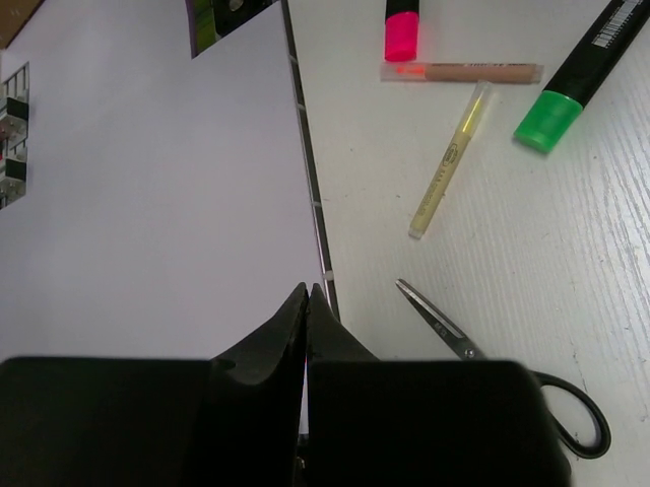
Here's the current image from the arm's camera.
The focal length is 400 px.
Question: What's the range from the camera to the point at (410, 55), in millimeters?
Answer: 309 millimeters.

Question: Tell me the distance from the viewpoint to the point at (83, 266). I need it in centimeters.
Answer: 52.2 centimeters.

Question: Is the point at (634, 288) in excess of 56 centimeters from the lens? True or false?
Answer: False.

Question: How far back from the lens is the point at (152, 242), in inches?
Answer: 17.8 inches.

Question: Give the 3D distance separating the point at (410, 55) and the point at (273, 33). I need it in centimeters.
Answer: 15.8 centimeters.

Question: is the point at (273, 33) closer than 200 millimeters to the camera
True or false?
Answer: False.

